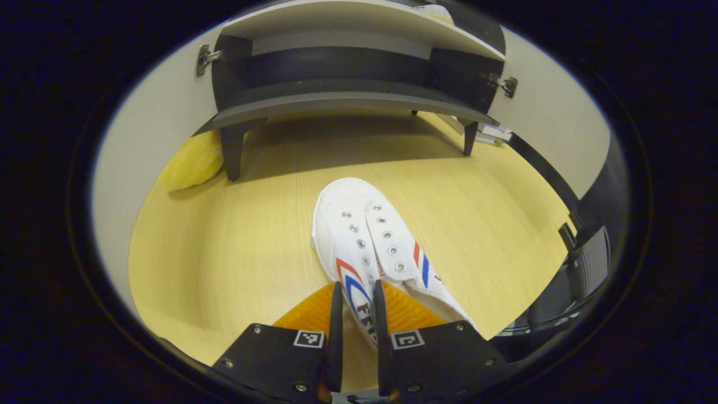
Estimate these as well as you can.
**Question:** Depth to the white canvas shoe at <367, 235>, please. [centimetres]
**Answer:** 15.4 cm.

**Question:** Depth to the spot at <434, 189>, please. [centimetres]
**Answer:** 26.2 cm.

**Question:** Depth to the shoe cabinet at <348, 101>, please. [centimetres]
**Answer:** 16.9 cm.

